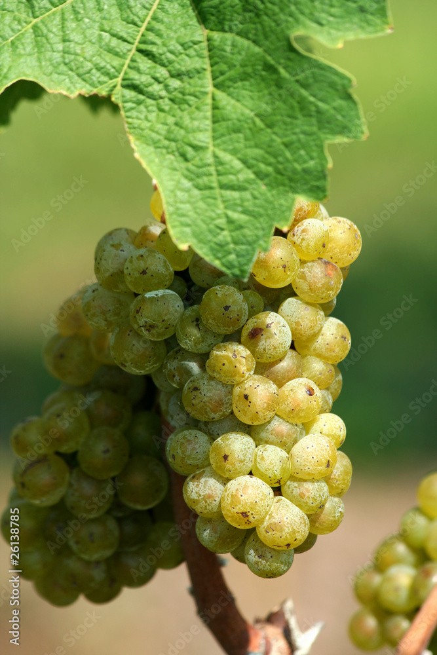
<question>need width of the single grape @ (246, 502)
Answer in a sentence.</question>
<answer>A grasp on the single grape @ (246, 502) requires a jaw opening of about 1cm.</answer>
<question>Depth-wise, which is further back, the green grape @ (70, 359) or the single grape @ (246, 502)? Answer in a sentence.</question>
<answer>For the green grape @ (70, 359) versus the single grape @ (246, 502), the deeper object is the green grape.</answer>
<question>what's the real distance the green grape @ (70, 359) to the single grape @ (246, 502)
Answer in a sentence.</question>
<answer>The Euclidean distance from the green grape @ (70, 359) to the single grape @ (246, 502) measures 7cm.</answer>
